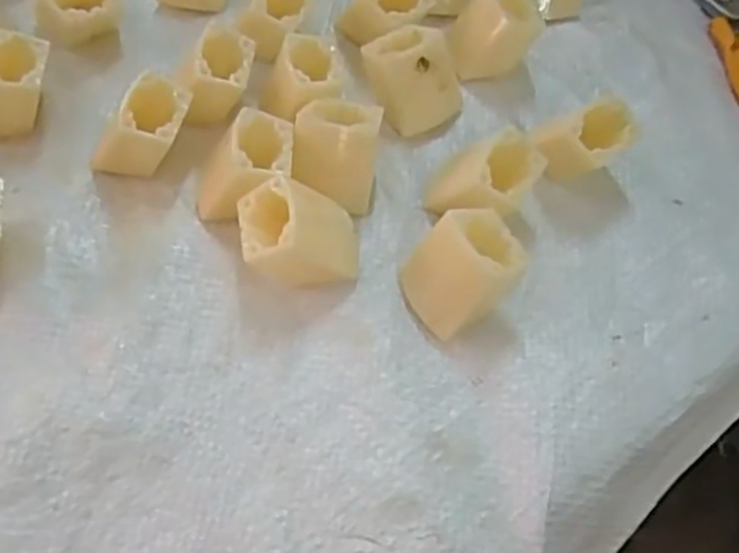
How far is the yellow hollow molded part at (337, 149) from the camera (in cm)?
33.9
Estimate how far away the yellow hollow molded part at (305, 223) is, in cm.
31.3
